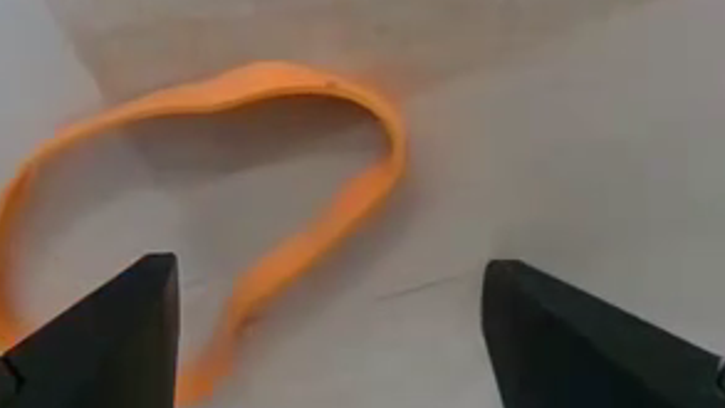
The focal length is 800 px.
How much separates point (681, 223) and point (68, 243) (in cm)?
8.5

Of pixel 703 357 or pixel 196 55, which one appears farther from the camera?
pixel 196 55

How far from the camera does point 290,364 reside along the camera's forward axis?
0.125 metres

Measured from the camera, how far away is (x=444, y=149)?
0.105 m

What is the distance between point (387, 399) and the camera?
126mm

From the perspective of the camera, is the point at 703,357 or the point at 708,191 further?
the point at 708,191

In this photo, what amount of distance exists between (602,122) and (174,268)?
5.6 centimetres

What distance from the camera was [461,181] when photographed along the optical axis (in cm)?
10.7

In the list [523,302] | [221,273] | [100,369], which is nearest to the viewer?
[100,369]

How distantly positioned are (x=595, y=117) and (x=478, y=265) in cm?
2.5

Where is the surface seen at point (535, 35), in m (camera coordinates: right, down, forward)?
(0.020, -0.020, 0.097)

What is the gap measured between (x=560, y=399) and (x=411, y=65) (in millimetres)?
42

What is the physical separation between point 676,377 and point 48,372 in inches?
2.16

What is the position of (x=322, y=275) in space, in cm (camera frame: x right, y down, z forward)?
(-0.6, 1.0, 11.6)

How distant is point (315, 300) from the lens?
0.118 metres

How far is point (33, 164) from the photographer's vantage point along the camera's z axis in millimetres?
110

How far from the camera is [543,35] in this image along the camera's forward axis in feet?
0.317

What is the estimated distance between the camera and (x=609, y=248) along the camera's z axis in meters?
0.110

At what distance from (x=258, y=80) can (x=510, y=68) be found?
0.101 feet

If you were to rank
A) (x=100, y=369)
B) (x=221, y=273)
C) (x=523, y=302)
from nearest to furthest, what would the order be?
(x=100, y=369), (x=523, y=302), (x=221, y=273)

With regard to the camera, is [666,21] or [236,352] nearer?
[666,21]

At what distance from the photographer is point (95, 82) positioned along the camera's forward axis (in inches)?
4.09

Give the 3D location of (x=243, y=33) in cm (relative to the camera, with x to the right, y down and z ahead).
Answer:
(-1.5, -2.1, 9.9)
